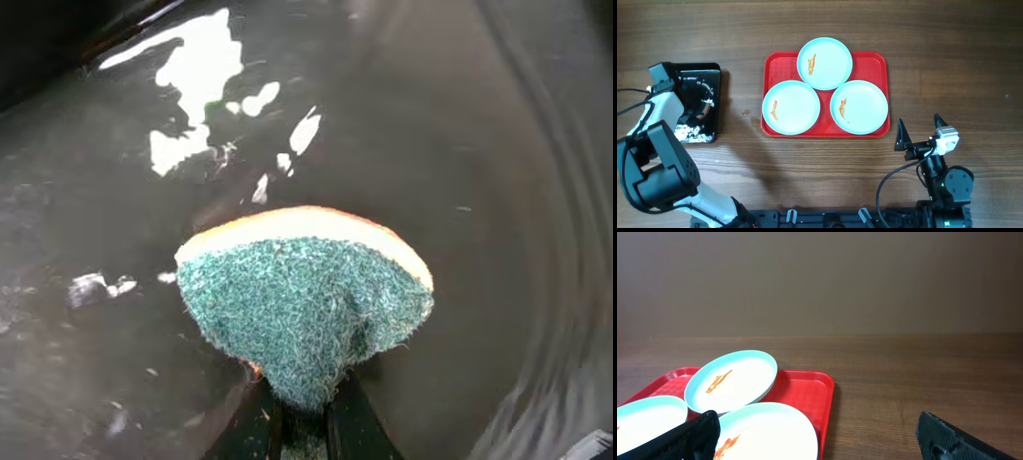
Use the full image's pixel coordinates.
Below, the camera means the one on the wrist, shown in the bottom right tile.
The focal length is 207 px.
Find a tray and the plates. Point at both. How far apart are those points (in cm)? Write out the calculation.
Tray: at (808, 387), depth: about 41.2 cm
Plates: at (731, 380), depth: about 43.6 cm
Gap in the image plane: about 16.4 cm
Depth gap = 43.6 - 41.2 = 2.4 cm
Distance = sqrt(gap in the image plane^2 + depth gap^2) = sqrt(16.4^2 + 2.4^2) = 16.6 cm
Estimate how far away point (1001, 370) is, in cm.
40.7
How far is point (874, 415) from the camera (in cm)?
33.6
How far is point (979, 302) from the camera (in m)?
0.51
